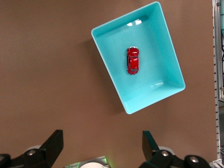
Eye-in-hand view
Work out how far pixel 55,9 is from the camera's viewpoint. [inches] about 18.3 inches
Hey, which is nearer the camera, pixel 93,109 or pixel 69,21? pixel 69,21
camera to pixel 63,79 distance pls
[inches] about 20.2 inches
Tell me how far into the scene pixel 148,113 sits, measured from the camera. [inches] about 22.7 inches
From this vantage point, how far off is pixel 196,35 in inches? about 20.3 inches
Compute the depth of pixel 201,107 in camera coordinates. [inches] about 22.9 inches
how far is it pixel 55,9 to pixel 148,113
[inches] about 20.9 inches
